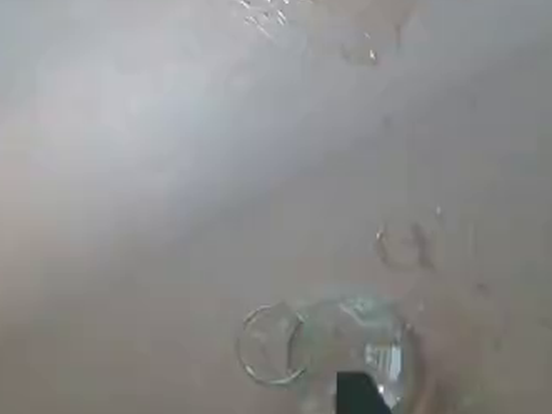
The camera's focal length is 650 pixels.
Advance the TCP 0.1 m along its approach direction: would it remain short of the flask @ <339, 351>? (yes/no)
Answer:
Yes
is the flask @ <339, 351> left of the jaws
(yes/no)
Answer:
No
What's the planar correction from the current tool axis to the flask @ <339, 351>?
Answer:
Right by 0.102 m, down by 0.102 m
